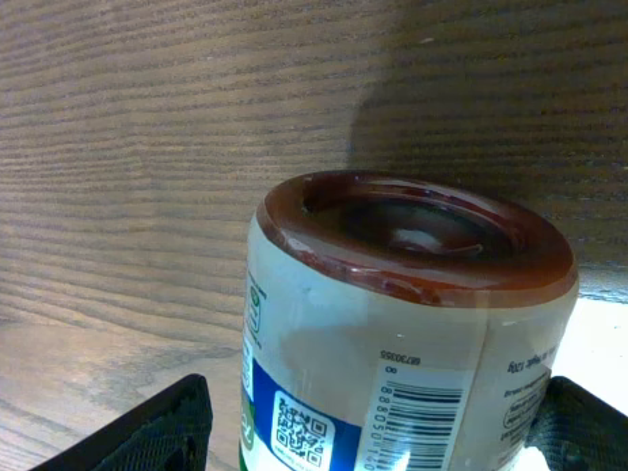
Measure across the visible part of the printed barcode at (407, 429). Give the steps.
Physical span ≈ 1.5 cm
Opposite edges: (366, 420), (454, 440)
Apparent span = √((454 − 366)² + (440 − 420)²) = 90 px
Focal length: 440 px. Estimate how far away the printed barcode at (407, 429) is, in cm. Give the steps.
Depth = focal length × physical span / apparent span = 440 × 1.5 / 90 = 7.3 cm
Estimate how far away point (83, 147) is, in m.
0.171
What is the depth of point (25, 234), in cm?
20.3
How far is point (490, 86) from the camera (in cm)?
10.9
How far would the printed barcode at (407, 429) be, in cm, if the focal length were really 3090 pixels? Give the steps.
Depth = focal length × physical span / apparent span = 3090 × 1.5 / 90 = 51.5 cm
